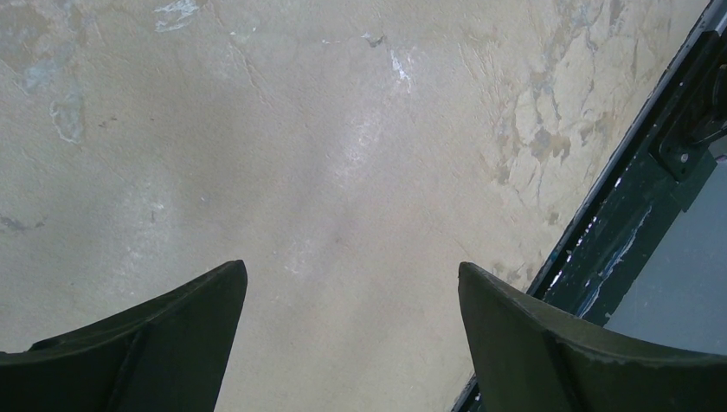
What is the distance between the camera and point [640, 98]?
0.351 meters.

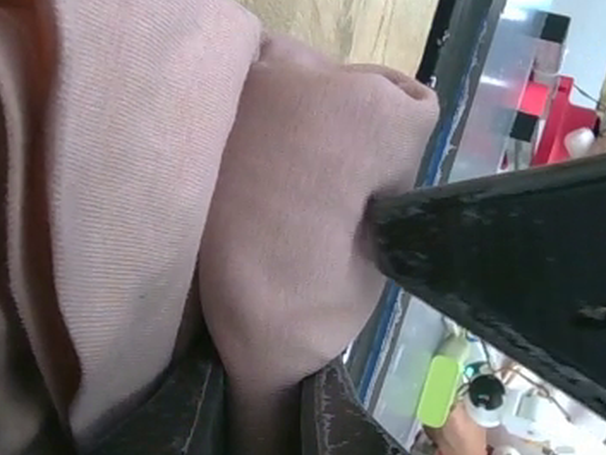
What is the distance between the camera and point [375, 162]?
0.121 meters.

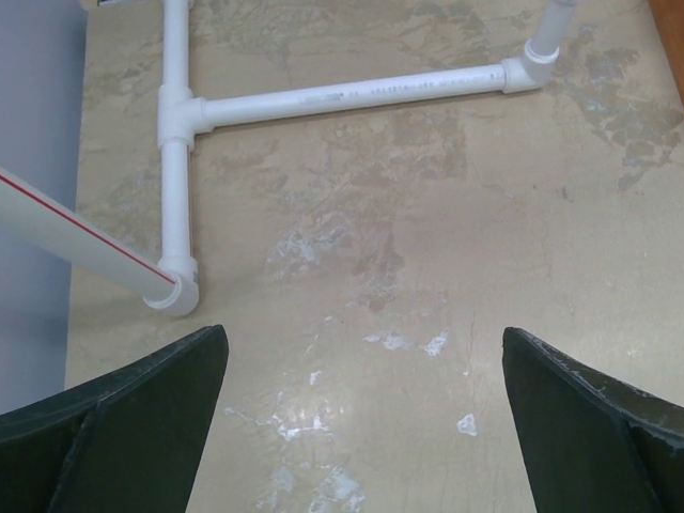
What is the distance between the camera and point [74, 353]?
0.431 meters.

